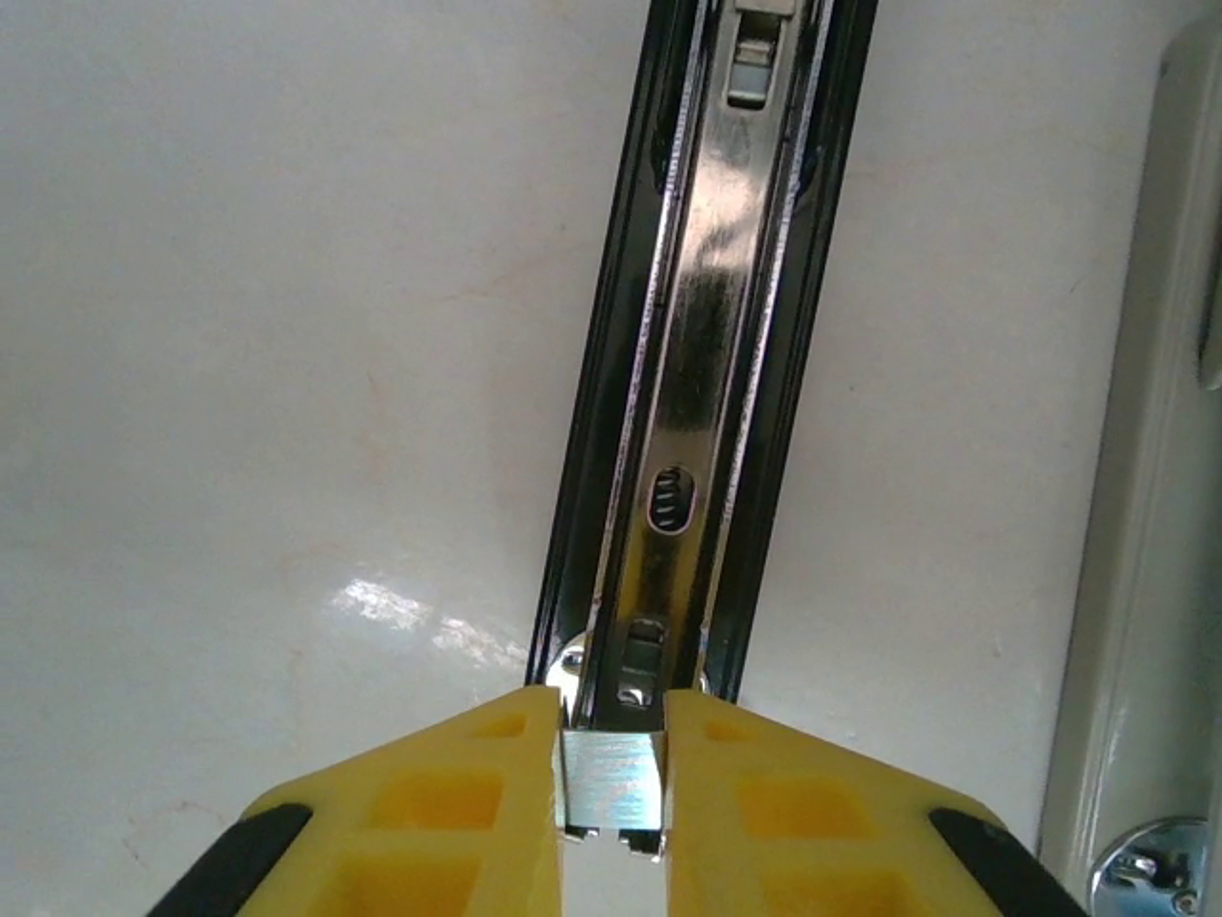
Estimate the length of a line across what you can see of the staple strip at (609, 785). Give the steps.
Real size ≈ 1.3 cm
Opposite edges: (608, 830), (612, 732)
Apparent size = √((612 − 608)² + (830 − 732)²) = 98 px
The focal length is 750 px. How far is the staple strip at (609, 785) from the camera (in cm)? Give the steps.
Distance from the camera = focal length × real size ÷ apparent size = 750 × 1.3 ÷ 98 = 9.9 cm
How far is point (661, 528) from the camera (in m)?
0.098
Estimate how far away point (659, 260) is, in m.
0.093
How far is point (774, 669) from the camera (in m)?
0.131
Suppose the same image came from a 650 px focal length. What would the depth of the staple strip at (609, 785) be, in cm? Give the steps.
Distance from the camera = focal length × real size ÷ apparent size = 650 × 1.3 ÷ 98 = 8.6 cm
